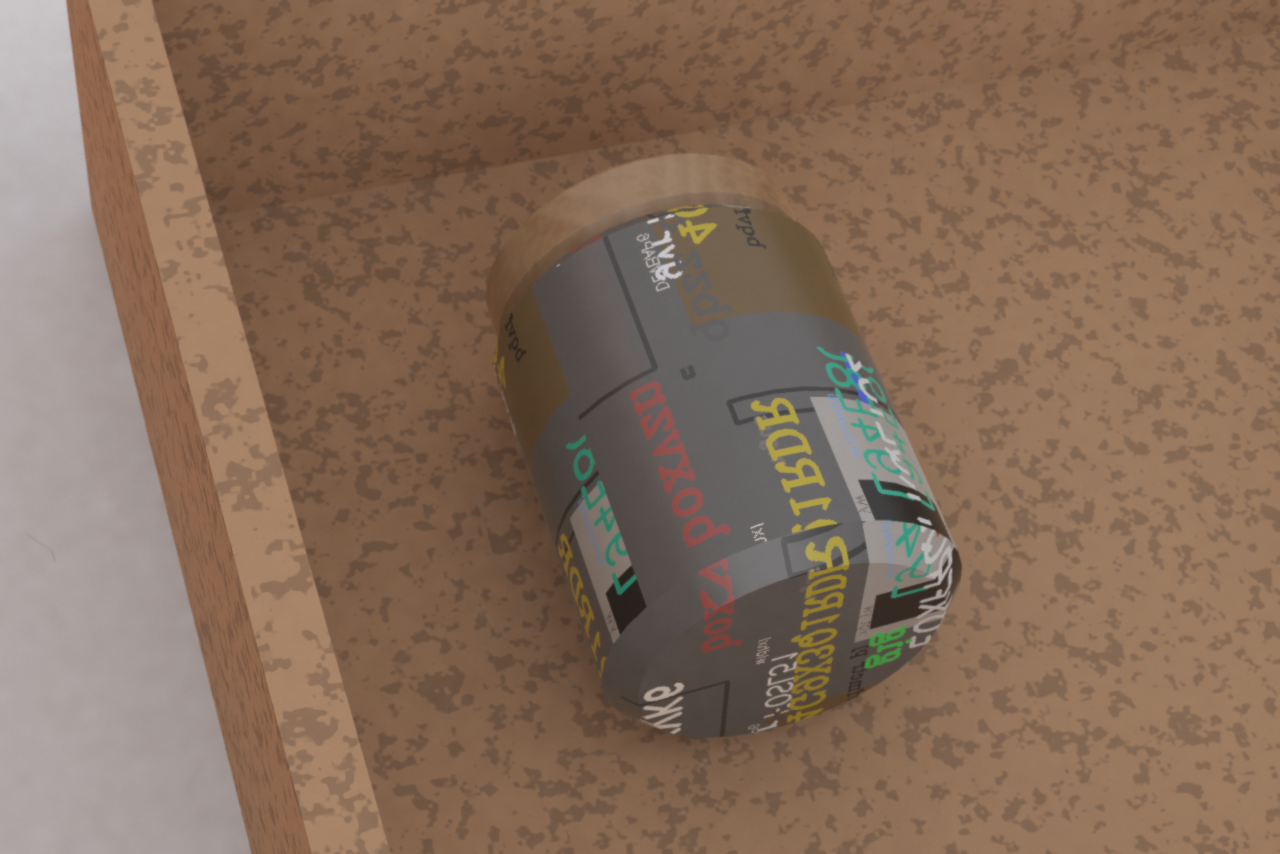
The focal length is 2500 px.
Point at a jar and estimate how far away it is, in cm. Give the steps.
Location: (713, 449)
Endpoints: (624, 164), (812, 715)
Apparent span = √((812 - 624)² + (715 - 164)²) = 582 px
Physical span ≈ 12.6 cm
Depth = focal length · physical span / apparent span = 2500 · 12.6 / 582 = 54.1 cm
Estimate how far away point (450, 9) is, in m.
0.582
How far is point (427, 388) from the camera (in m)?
0.594
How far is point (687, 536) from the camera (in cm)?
49.2
